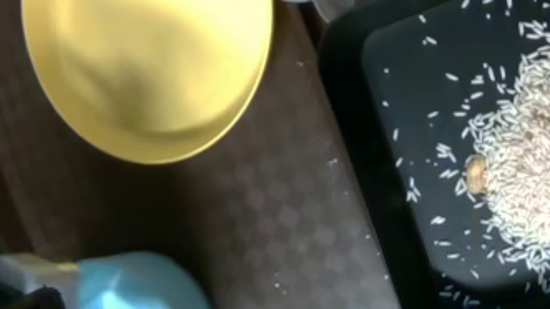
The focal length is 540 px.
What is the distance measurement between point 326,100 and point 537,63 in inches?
4.50

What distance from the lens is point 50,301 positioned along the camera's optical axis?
99mm

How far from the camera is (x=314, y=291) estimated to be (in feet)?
1.107

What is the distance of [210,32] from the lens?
1.088 feet

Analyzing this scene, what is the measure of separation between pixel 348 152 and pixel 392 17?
3.07 inches

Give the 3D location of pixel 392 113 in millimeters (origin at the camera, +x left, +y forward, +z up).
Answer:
(-66, 293, 22)

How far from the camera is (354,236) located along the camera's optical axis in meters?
0.318

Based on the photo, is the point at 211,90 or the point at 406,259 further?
the point at 211,90

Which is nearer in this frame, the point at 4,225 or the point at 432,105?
the point at 432,105

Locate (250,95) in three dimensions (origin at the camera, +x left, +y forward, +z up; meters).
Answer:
(0.013, 0.310, 0.034)

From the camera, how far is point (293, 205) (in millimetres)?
332

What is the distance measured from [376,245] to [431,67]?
10.7 centimetres

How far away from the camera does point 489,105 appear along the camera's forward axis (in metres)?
0.268

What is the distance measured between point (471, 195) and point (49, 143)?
0.301 m

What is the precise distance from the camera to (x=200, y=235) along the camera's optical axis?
367mm

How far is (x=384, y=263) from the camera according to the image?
307 millimetres

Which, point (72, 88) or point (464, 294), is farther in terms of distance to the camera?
point (72, 88)

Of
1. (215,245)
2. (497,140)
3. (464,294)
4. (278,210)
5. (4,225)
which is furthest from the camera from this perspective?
(4,225)

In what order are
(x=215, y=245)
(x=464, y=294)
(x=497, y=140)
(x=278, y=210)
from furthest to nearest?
(x=215, y=245) > (x=278, y=210) > (x=464, y=294) > (x=497, y=140)

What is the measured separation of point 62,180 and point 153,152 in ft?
0.325

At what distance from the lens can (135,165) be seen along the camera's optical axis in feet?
1.248

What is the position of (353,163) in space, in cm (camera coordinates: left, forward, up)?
(-4.5, 30.3, -0.5)

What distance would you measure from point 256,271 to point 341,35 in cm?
16.0
